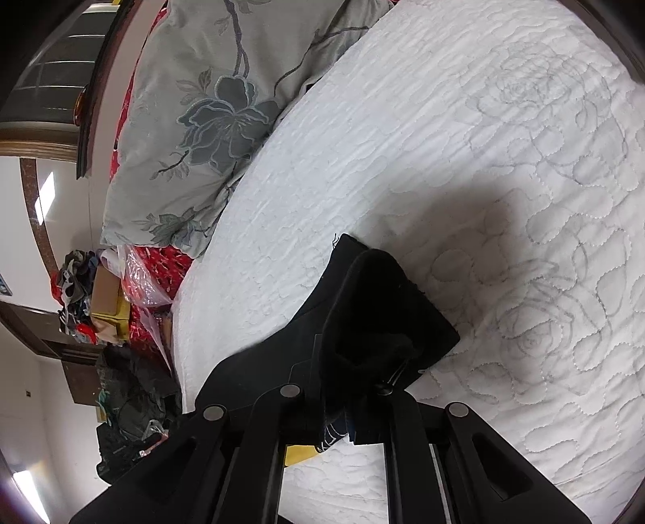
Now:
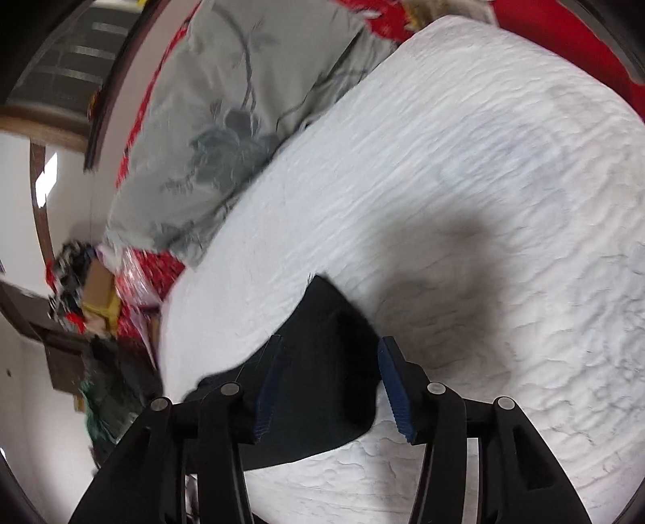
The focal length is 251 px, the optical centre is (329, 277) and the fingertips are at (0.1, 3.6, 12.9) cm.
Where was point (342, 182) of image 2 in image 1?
[359, 131]
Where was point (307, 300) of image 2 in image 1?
[335, 266]
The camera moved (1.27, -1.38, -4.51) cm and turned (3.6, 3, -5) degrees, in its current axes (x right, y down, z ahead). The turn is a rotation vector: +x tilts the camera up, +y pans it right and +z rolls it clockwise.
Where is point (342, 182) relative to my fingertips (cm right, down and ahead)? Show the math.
Same point in image 1: (359, 131)
Lens distortion: too large to triangulate
Estimated depth: about 23.2 cm
Right of the camera: about 1.3 cm
Down from the camera: about -9.3 cm
From the fingertips = (right, down, depth) - fingertips = (1.3, -9.3, 23.2) - (0.1, 3.6, 12.9) = (1.2, -12.9, 10.3) cm
Would closing now pinch that exact spot? no
